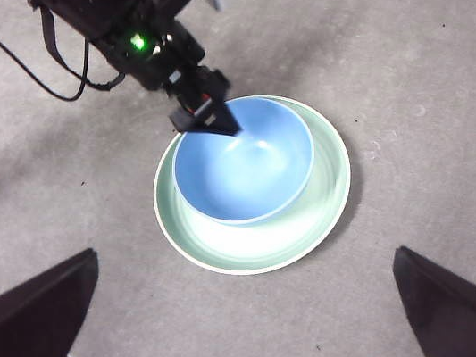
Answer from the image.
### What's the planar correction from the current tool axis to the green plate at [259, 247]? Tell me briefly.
It's 1.3cm right and 14.4cm down in the gripper's frame.

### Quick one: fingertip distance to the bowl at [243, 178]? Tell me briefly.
Around 30.4cm to the bowl at [243, 178].

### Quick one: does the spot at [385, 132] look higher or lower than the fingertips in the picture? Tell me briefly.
In the picture, the spot at [385, 132] appears higher than the fingertips.

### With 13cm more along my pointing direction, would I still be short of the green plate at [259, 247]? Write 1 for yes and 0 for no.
1

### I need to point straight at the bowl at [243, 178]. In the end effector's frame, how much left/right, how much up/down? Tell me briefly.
Move the gripper 0.3cm left and 9.6cm down.

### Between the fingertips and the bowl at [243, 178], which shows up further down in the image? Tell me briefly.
In the image, the fingertips appear further down.

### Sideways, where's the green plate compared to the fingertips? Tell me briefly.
Approximately 1.3cm right.

